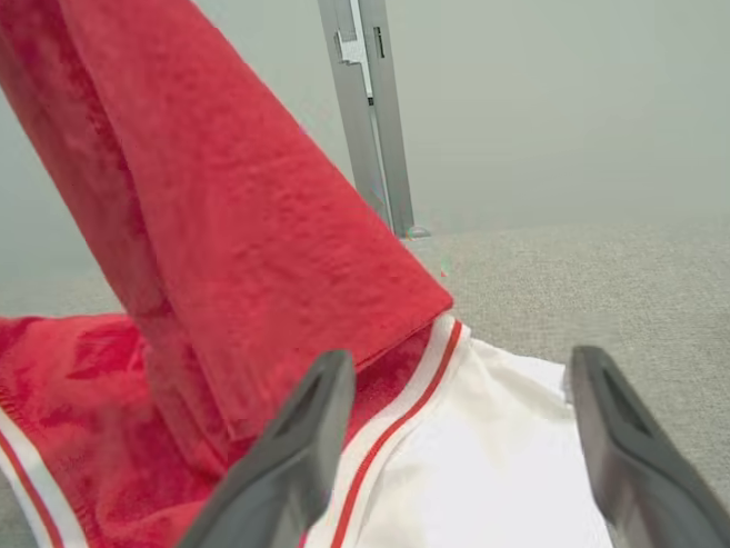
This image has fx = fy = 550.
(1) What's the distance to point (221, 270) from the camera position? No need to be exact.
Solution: about 0.21 meters
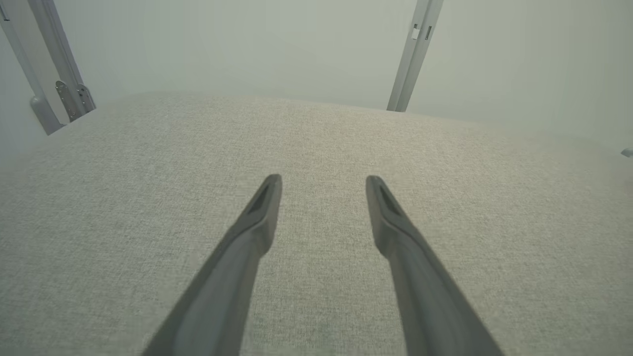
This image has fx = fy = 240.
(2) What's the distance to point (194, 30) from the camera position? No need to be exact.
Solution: about 0.65 meters
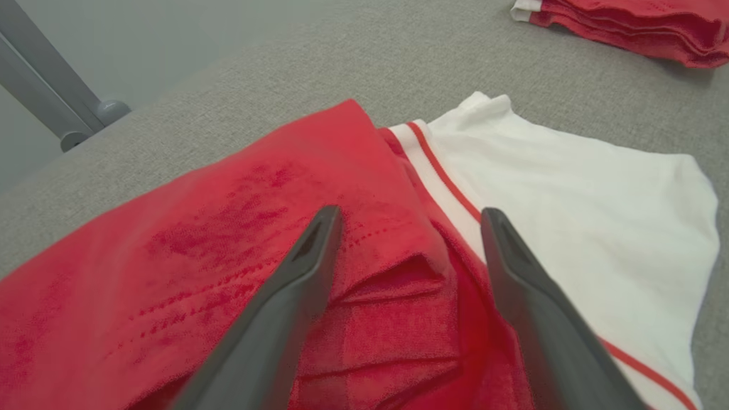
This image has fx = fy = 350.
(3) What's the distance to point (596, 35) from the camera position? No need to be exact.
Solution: about 0.23 meters
